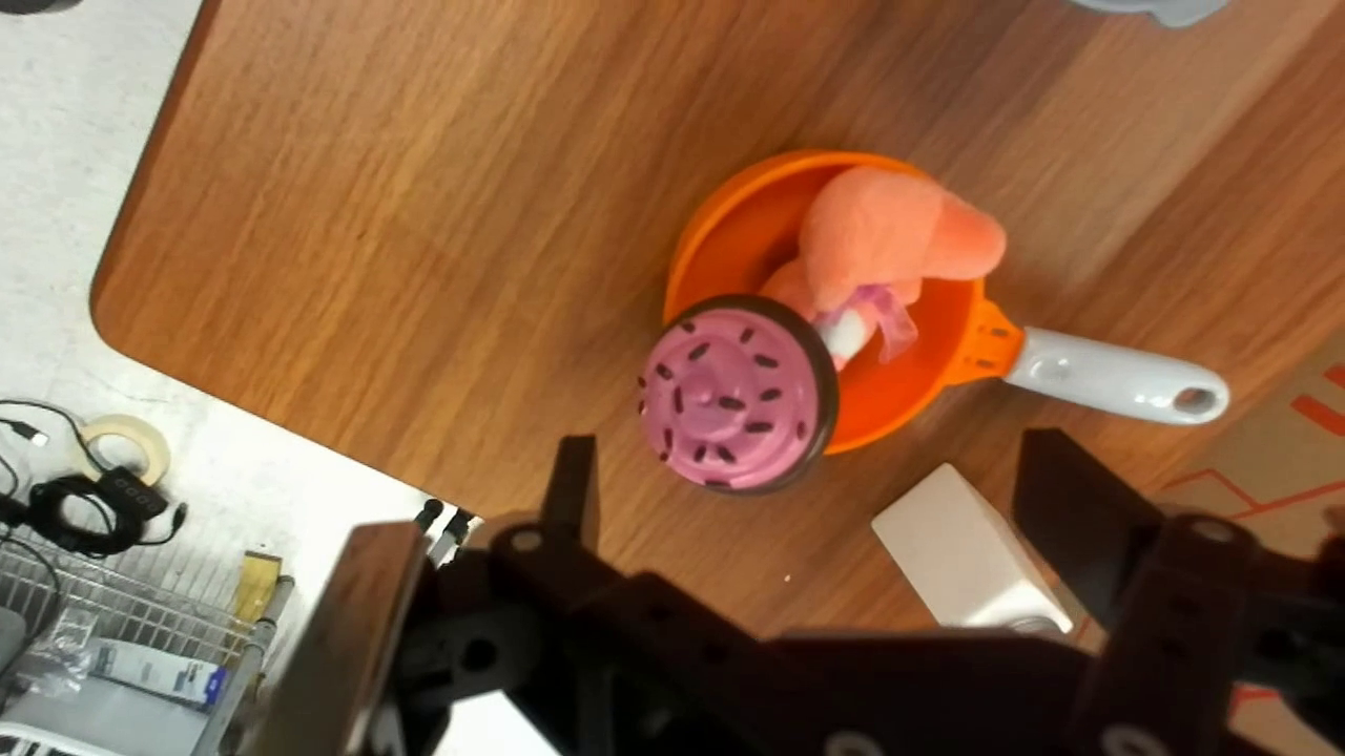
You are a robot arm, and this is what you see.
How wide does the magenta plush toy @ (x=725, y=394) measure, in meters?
0.046 m

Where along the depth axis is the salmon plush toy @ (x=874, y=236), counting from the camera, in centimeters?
18.1 cm

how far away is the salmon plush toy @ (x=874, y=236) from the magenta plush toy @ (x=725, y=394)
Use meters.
0.052 m

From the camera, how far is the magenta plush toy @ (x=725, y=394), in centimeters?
17.4 cm

